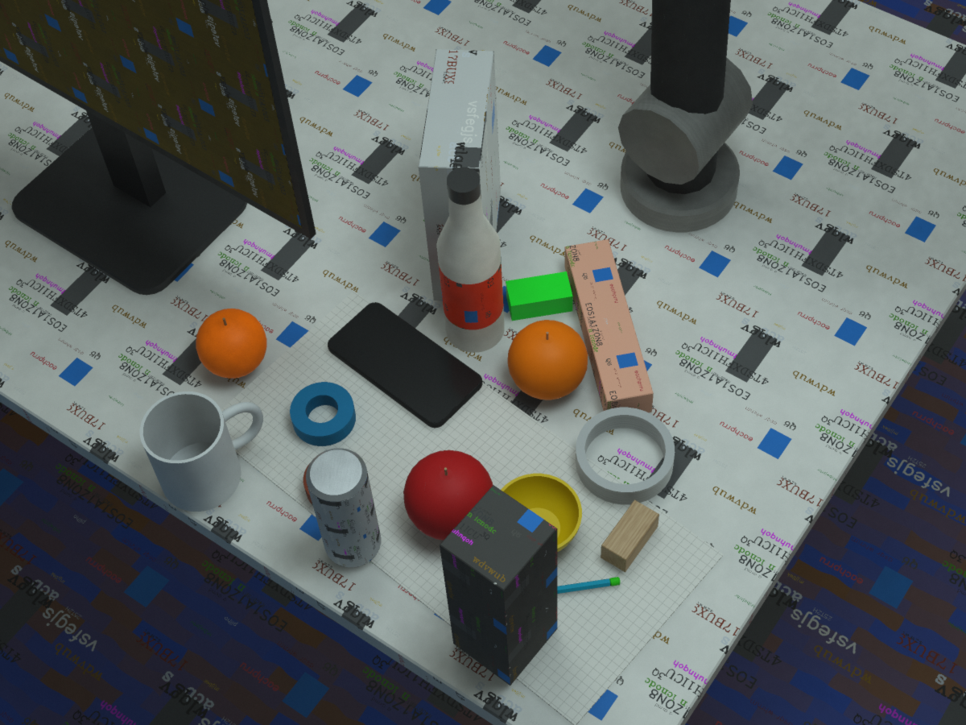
If I'm looking through this camera, how far away is pixel (500, 293)?
4.9 feet
What's the distance to pixel (606, 308) from the camera position?
5.0 feet
Can you tell how far the box seen at (459, 140) is from the camera?
4.7 feet
Could you estimate how far the monitor seen at (169, 103) is from the camera?
4.7 feet
how about pixel (809, 648), is it farther than 4 feet from the camera
yes
Depth of pixel (941, 555) minus depth of pixel (598, 174)?
2.1 feet
